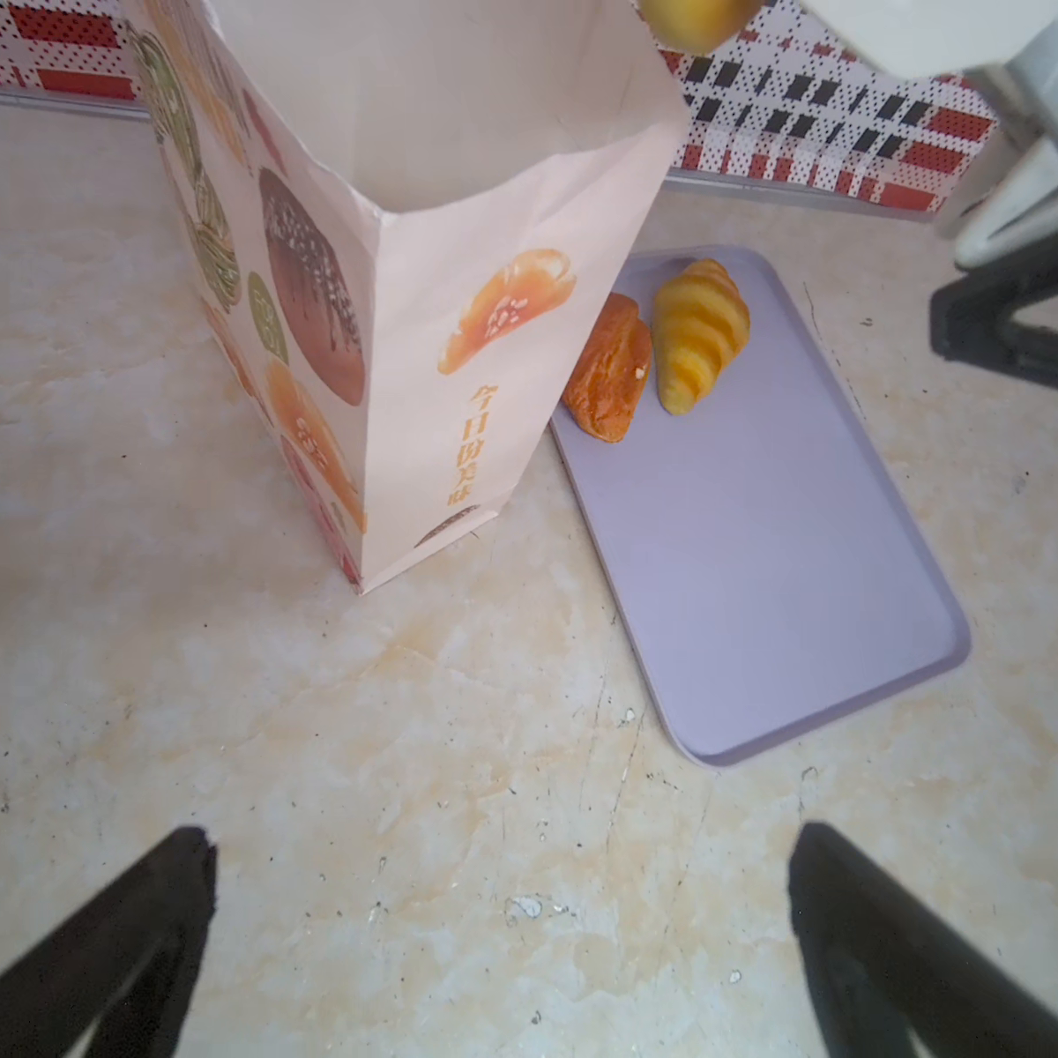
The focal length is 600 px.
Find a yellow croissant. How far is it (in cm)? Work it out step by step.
Pixel: (697, 302)
Endpoints: (701, 260), (701, 398)
Span in pixels = 398 − 260 = 138 px
True span ≈ 11.2 cm
Distance from the camera = focal length × true span ÷ span in pixels = 600 × 11.2 ÷ 138 = 48.7 cm
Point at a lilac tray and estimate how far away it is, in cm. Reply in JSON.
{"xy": [774, 575], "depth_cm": 44.0}
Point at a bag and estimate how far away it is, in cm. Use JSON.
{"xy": [463, 115], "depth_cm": 28.5}
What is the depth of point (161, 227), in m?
0.443
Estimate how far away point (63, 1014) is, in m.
0.068
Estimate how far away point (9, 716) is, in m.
0.312
